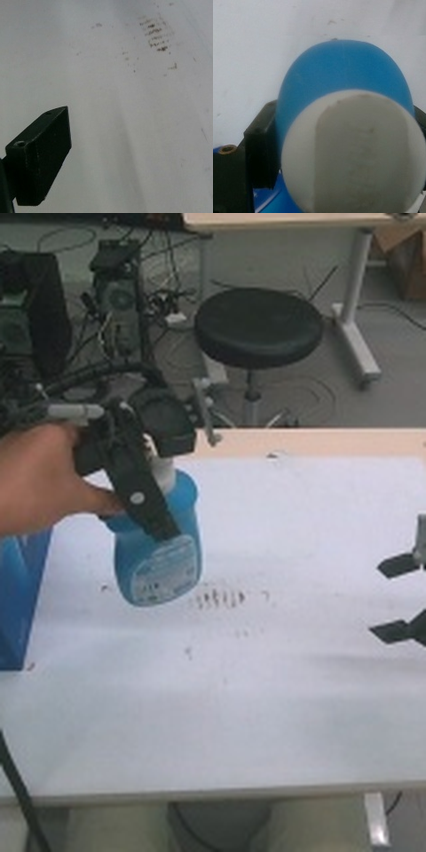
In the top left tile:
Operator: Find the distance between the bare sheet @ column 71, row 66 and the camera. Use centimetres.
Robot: 27 cm
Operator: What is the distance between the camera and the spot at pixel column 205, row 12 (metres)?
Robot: 0.29 m
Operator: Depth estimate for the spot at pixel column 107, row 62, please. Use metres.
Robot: 0.27 m
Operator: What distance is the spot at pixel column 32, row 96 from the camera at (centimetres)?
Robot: 25 cm
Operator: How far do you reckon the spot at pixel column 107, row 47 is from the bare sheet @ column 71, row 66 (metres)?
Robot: 0.06 m
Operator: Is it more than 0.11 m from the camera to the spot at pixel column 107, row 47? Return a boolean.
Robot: True
